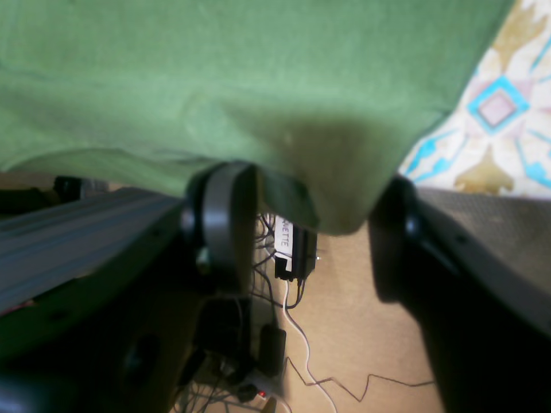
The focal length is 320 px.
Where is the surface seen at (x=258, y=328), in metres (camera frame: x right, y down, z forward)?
(-0.057, 0.442, 1.146)

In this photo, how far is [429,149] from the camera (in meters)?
0.093

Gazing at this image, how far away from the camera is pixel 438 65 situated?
0.278ft

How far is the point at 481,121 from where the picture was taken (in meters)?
0.090

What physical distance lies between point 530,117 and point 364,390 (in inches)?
45.55

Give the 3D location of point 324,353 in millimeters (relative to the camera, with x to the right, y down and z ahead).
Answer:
(169, 499, 1053)

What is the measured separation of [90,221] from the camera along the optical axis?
13.95 inches

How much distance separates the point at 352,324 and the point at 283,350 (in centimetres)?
28.4

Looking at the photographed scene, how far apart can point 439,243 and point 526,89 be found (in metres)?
0.056

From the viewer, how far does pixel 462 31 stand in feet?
0.281

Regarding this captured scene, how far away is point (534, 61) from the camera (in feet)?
0.266

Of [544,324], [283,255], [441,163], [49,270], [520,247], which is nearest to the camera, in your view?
[544,324]

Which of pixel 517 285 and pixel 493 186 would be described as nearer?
pixel 517 285

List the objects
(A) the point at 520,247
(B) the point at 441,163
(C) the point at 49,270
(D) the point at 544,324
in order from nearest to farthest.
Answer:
(D) the point at 544,324
(B) the point at 441,163
(C) the point at 49,270
(A) the point at 520,247

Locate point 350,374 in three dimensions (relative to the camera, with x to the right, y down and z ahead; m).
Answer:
(0.253, 0.565, 1.031)

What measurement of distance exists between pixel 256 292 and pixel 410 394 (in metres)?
0.593

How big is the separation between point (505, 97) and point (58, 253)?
37.1 centimetres

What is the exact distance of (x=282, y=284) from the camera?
105.3 centimetres

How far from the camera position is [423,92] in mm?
86

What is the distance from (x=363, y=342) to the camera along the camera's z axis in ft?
3.221

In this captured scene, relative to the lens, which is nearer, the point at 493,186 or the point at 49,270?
the point at 493,186

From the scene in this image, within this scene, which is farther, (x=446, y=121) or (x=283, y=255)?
(x=283, y=255)

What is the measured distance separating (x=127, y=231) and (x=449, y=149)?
370 mm
